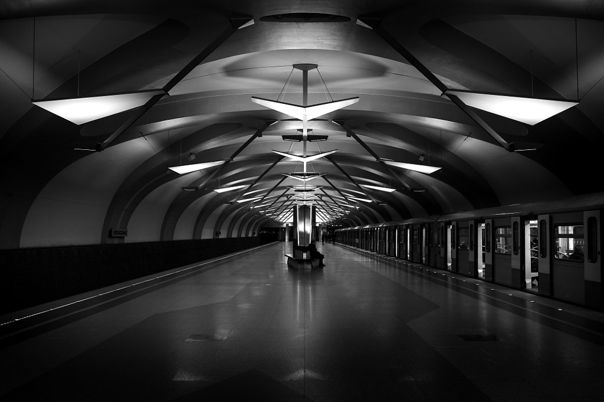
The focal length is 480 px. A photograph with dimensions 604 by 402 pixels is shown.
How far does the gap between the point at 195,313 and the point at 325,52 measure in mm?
6235

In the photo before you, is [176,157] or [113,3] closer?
[113,3]

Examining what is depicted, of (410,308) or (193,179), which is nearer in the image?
(410,308)

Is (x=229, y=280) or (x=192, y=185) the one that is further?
(x=192, y=185)

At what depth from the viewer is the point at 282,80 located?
12.8 meters

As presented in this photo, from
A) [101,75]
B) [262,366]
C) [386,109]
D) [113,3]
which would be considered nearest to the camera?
[262,366]

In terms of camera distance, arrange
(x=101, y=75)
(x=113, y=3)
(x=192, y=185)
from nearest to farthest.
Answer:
(x=113, y=3)
(x=101, y=75)
(x=192, y=185)

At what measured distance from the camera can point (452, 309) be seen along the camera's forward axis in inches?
407

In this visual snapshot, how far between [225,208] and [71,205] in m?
22.0

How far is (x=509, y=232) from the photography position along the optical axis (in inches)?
602

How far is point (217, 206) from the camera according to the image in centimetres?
3275

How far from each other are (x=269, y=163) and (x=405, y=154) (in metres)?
7.70

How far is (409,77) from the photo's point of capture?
1172cm

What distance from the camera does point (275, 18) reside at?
8648 mm

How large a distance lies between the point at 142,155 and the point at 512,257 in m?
12.5

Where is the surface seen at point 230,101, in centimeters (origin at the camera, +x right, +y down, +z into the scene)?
(-204, -284, 1379)

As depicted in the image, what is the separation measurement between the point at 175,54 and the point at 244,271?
12285mm

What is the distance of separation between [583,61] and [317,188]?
96.4 ft

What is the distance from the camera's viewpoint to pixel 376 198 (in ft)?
109

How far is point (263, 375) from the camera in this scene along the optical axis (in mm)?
5387

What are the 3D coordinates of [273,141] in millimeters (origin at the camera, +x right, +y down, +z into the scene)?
(-1253, -2583, 21172)

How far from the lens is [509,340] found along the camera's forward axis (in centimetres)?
731

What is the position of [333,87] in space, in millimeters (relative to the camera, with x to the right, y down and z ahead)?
(863, -3113, 13219)
